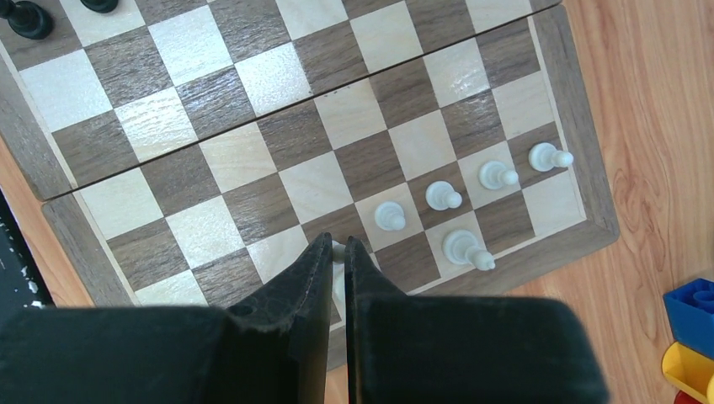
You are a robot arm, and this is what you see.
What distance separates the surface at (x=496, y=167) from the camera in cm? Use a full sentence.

From the look of it, the surface at (x=496, y=167) is 19.6 cm from the camera.

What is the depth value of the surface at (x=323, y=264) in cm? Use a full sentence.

Relative to the camera, the surface at (x=323, y=264) sits at a depth of 10.8 cm.

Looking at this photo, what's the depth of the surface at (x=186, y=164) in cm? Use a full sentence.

The range from the camera to the surface at (x=186, y=164) is 18.0 cm.

